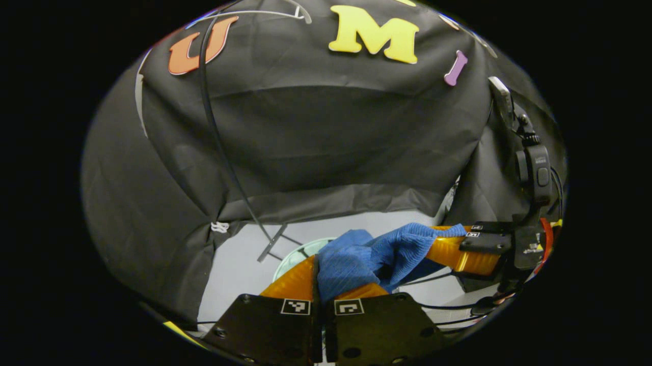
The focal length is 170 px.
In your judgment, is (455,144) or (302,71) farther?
(455,144)

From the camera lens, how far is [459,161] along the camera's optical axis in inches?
26.32

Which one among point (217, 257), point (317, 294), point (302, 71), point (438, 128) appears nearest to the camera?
point (317, 294)

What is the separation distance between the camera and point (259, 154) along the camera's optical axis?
61.2cm

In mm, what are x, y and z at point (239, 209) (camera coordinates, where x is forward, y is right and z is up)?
(846, -497, -155)

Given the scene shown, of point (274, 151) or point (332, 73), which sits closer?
point (332, 73)

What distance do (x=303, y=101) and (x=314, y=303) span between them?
568 mm

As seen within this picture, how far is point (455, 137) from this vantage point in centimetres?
57.9

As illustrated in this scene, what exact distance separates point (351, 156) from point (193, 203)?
0.838 metres

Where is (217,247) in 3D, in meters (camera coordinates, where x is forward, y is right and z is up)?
(0.747, -0.635, -0.410)

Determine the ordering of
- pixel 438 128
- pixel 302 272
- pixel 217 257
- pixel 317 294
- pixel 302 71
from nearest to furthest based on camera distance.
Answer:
pixel 317 294 < pixel 302 272 < pixel 302 71 < pixel 438 128 < pixel 217 257

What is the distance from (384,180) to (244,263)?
920 millimetres

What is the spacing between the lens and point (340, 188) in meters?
0.886

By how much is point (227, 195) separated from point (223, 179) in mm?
139

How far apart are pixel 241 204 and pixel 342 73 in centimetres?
88.4

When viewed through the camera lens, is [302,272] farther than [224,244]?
No

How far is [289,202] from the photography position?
34.67 inches

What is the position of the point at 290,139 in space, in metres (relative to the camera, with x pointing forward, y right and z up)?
(0.585, -0.132, 0.201)

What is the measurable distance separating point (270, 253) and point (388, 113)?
93.0 cm

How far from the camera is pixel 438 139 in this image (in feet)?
2.021

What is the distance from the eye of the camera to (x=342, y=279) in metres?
0.095

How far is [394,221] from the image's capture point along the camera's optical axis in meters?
1.020

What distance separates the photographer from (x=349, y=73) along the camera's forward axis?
404mm
